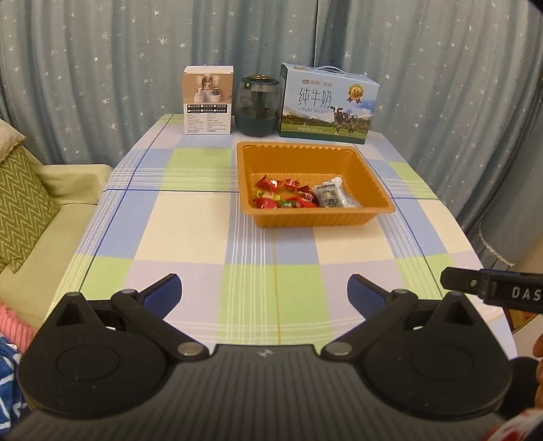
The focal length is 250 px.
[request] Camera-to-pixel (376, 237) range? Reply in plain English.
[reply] Pixel (376, 237) sits about 443 mm away.
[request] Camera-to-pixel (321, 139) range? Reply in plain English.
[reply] Pixel (321, 139) sits about 720 mm away.
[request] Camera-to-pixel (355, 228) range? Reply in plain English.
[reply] Pixel (355, 228) sits about 458 mm away.
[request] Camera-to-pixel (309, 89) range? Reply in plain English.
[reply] Pixel (309, 89) sits about 619 mm away.
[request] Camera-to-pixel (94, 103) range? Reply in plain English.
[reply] Pixel (94, 103) sits about 769 mm away.
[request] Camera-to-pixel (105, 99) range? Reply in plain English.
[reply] Pixel (105, 99) sits about 752 mm away.
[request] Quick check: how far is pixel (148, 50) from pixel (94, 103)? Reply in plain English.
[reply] 322 mm
